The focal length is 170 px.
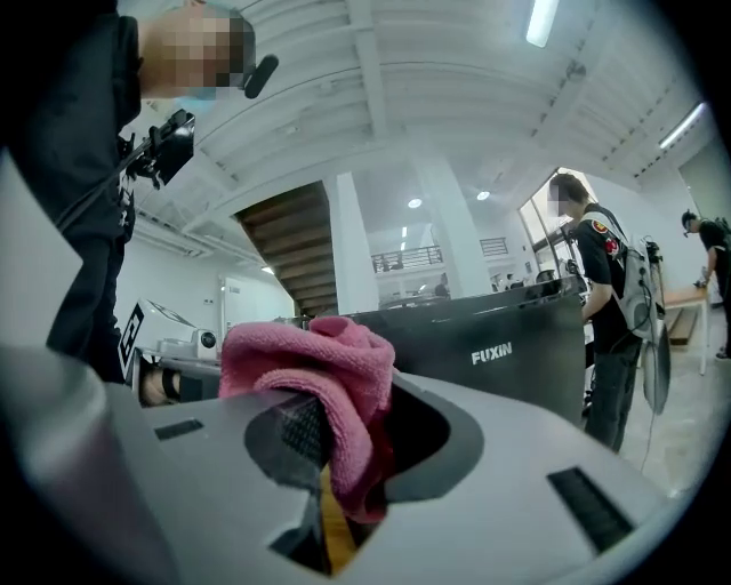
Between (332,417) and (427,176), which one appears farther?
(427,176)

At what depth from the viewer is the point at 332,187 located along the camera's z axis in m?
1.560

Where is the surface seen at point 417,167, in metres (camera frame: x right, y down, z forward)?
(0.496, -1.098, 1.339)

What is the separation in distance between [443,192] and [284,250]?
2.237m

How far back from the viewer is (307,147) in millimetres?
1408

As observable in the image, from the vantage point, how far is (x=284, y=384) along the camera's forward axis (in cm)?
7.3

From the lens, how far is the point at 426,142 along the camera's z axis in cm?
121.6

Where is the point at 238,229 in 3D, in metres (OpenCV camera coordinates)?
(-1.798, -0.861, 2.114)

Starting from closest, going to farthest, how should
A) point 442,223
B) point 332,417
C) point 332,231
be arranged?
point 332,417 → point 442,223 → point 332,231

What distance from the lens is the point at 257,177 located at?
154.2 centimetres

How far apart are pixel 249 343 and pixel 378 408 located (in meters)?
0.078

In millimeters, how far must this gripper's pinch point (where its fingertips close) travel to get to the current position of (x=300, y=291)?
3174

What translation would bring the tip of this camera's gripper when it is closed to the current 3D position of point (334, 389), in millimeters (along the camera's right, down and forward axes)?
(-7, -4, -29)

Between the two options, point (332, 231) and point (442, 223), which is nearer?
point (442, 223)

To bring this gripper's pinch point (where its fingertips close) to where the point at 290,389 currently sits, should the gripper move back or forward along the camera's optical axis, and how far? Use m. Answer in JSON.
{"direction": "back", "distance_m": 0.033}

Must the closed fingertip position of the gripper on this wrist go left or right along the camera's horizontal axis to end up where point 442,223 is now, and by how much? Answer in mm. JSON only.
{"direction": "right", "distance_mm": 577}

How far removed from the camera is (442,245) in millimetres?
1229

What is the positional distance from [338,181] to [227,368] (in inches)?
76.63

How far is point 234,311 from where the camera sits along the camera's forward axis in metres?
3.006

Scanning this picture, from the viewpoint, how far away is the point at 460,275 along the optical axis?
1005mm

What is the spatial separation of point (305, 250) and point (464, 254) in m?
2.139

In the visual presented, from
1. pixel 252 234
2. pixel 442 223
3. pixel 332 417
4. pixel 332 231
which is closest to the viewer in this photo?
pixel 332 417

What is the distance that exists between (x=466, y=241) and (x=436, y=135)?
3.671ft

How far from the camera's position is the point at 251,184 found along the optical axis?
58.00 inches

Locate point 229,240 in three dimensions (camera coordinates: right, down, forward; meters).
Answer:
(-2.185, -0.788, 2.366)

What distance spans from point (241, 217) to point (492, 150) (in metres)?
3.110

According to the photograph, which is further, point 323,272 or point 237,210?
point 323,272
